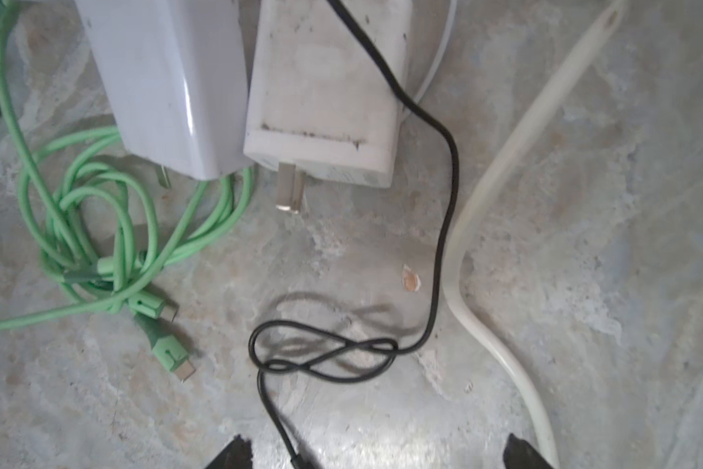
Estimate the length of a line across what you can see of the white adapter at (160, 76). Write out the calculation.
Physical size ≈ 5.0 cm
Edge pixels: (103, 83), (245, 66)
Size in the image = √((245 − 103)² + (83 − 66)²) = 143 px
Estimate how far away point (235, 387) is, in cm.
16.8
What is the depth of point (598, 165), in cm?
13.8
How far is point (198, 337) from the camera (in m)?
0.167
